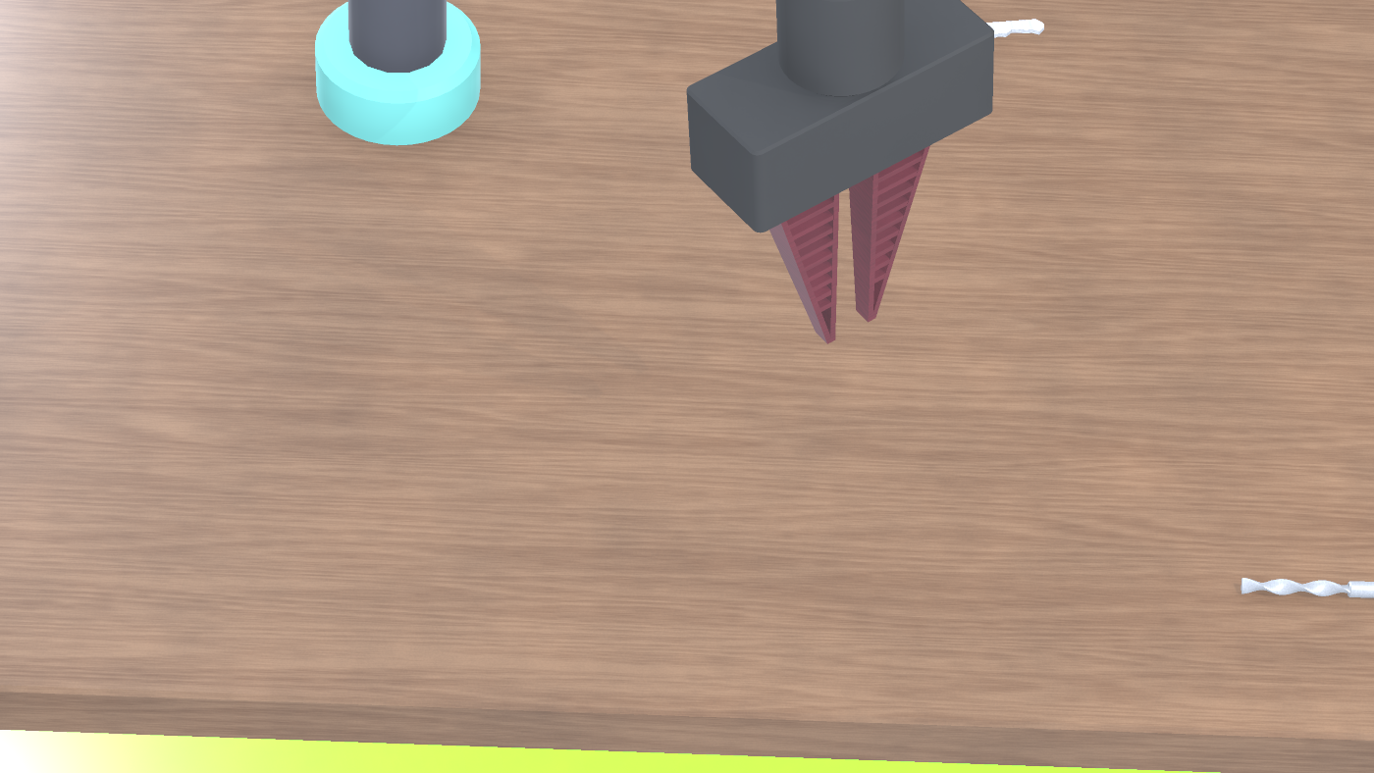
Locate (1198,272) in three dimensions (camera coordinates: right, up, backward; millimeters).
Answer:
(235, 53, -1768)

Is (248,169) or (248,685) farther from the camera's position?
(248,169)

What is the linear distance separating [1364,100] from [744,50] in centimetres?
29.9

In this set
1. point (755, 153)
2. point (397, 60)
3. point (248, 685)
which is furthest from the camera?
point (397, 60)

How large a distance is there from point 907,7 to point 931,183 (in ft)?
0.94

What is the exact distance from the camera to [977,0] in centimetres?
188.5

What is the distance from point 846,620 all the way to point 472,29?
0.36 m

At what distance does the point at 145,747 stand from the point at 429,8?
716mm

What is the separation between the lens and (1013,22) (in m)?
1.87

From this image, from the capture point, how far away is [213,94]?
1.81m

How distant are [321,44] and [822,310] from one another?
1.089ft

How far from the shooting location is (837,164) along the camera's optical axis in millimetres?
1499

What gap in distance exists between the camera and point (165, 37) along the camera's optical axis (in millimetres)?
1839

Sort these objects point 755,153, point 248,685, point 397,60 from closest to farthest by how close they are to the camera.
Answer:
point 755,153 < point 248,685 < point 397,60

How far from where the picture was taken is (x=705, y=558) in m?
1.64

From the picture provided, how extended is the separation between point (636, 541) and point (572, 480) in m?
0.04

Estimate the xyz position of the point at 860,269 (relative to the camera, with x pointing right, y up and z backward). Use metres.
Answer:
(0.072, 0.049, -1.595)

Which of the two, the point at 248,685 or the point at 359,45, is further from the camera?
the point at 359,45

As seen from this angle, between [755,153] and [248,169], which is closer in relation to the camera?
[755,153]

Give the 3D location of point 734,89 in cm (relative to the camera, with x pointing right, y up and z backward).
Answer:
(1.8, 11.5, -149.1)

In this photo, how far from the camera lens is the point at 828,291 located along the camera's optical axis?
1580 millimetres

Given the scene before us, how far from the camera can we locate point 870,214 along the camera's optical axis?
5.127ft

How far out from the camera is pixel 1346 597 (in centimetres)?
164.3
